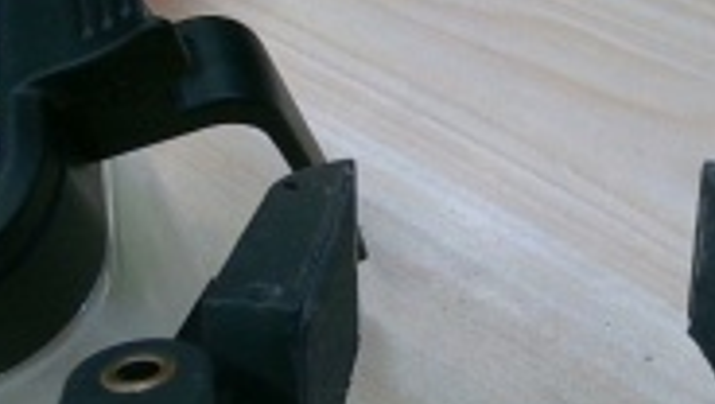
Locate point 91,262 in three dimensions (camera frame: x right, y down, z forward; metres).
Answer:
(-0.032, 0.007, 0.107)

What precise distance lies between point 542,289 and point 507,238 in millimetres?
15

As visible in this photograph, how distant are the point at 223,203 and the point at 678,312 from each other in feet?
0.342

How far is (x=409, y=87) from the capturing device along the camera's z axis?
215 mm

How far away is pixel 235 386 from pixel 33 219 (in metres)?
0.037

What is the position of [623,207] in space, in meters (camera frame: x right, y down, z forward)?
(0.060, 0.001, 0.183)

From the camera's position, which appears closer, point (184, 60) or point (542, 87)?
point (184, 60)

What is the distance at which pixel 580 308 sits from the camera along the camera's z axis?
170 millimetres

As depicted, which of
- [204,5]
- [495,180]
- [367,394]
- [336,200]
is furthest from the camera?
[204,5]

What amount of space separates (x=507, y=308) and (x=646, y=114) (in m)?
0.063

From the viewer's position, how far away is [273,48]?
231 millimetres

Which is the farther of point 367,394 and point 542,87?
point 542,87

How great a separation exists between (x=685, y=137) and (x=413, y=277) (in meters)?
0.073

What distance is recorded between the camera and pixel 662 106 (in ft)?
0.649

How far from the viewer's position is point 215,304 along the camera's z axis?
73mm

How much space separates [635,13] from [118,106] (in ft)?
0.507

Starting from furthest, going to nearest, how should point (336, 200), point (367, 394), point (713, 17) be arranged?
1. point (713, 17)
2. point (367, 394)
3. point (336, 200)

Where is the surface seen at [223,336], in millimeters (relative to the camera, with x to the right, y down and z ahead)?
(-11, 11, 73)

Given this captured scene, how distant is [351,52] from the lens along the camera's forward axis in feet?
0.741

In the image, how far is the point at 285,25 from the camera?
23.6 cm

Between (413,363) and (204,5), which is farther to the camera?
(204,5)

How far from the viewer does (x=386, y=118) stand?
0.209 meters

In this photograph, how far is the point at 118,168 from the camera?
0.700 feet
